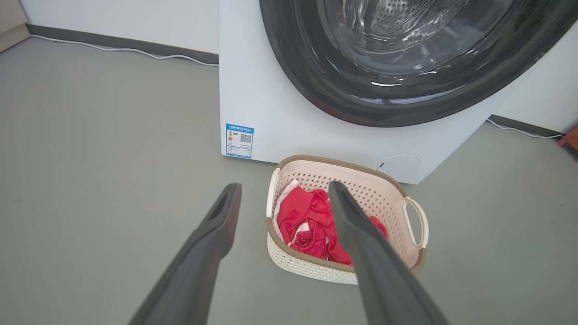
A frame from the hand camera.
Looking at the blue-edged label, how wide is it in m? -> 0.066 m
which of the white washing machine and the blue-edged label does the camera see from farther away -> The blue-edged label
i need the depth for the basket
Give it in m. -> 0.508 m
